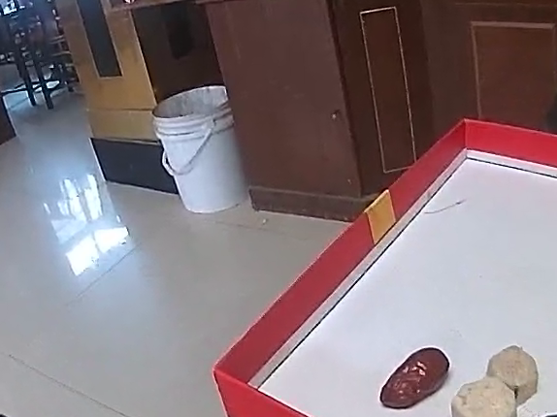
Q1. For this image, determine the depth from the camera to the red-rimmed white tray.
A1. about 31.8 centimetres

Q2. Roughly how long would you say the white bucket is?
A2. about 42.8 centimetres

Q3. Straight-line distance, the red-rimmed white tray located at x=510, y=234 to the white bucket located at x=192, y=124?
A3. about 166.2 centimetres

